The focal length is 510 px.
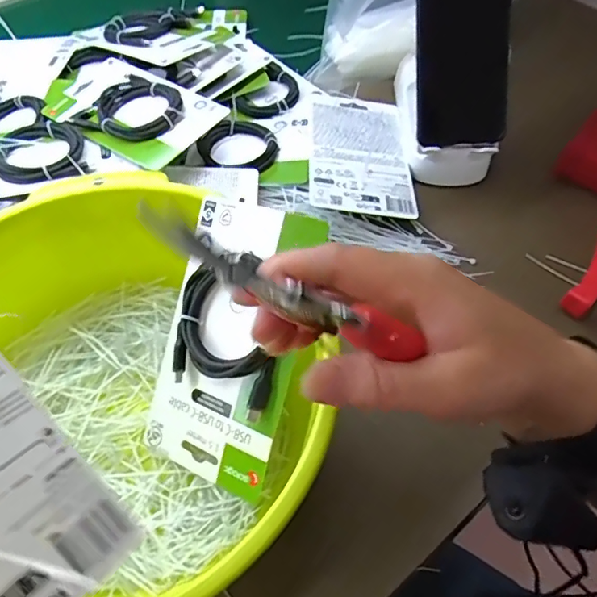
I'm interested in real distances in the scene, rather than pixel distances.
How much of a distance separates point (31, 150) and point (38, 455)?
0.363 meters

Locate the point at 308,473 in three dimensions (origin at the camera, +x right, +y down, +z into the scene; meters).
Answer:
(0.005, 0.087, 0.253)

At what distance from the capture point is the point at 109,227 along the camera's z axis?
15.01 inches

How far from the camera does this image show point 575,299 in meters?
0.412

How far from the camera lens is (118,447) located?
0.356m

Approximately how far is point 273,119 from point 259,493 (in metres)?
0.386

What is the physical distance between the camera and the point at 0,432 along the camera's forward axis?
0.653 ft

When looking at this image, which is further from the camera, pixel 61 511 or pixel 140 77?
pixel 140 77

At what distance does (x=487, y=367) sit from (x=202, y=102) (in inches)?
15.91

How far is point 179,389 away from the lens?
13.74 inches

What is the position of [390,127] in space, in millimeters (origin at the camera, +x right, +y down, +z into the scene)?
(98, -180, 540)

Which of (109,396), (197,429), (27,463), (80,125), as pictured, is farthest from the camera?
(80,125)

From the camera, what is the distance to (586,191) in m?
0.503

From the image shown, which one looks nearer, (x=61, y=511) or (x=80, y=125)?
(x=61, y=511)

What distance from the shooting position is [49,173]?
17.69 inches

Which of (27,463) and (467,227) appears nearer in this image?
(27,463)

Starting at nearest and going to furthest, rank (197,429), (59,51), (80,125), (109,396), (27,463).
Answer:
(27,463)
(197,429)
(109,396)
(80,125)
(59,51)

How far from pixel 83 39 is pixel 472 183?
46.8 centimetres

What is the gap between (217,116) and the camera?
481mm

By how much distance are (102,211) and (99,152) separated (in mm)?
138

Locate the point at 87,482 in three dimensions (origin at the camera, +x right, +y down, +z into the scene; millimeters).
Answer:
(-87, 76, 211)

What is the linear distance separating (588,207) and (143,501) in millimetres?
474

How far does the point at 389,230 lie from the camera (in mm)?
470
